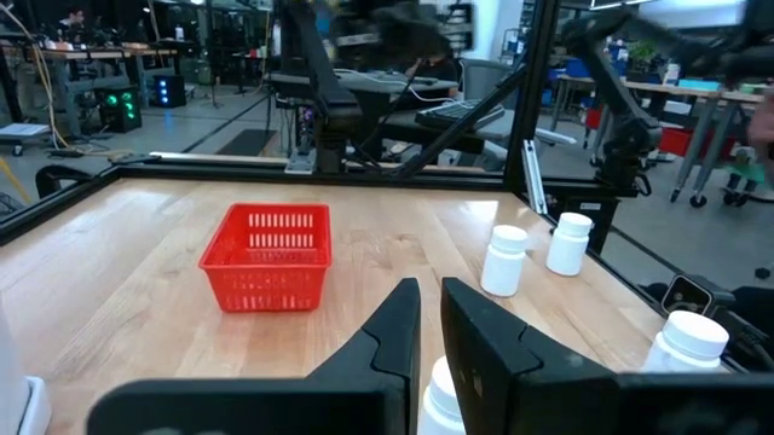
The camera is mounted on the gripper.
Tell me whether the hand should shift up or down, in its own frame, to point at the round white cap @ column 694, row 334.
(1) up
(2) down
(2)
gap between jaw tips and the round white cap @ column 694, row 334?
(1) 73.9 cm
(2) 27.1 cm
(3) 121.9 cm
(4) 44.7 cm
(2)
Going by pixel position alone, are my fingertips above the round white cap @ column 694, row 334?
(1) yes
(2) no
(1)
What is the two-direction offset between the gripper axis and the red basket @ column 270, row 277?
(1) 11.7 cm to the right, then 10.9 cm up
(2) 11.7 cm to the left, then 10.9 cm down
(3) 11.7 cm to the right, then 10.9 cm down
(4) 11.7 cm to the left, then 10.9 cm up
(2)
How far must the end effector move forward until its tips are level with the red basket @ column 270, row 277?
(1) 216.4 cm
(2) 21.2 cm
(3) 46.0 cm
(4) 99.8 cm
(2)
